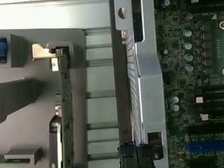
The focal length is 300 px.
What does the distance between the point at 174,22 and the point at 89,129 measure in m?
0.170

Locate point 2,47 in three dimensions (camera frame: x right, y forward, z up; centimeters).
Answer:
(-11.8, 31.7, 4.0)

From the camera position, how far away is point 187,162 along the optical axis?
14.15 inches

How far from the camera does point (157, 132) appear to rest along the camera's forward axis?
0.206m

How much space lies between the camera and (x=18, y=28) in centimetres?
36.9

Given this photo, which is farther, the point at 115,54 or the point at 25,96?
the point at 115,54

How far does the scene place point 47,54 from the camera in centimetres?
24.6

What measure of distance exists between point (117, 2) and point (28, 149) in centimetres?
23.5

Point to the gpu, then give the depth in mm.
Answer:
(65,108), 304 mm

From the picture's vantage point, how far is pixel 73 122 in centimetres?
35.1

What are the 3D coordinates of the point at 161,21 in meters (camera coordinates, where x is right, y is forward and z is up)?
(0.059, 0.345, 0.074)

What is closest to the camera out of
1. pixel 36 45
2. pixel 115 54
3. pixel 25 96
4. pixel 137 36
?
pixel 137 36

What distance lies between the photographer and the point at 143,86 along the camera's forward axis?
203 mm

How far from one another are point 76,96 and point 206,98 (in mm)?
158

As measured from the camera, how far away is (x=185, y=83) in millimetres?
351

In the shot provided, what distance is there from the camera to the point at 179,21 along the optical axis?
34.4cm

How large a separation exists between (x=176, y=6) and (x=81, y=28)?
0.120 m

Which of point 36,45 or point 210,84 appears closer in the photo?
point 36,45
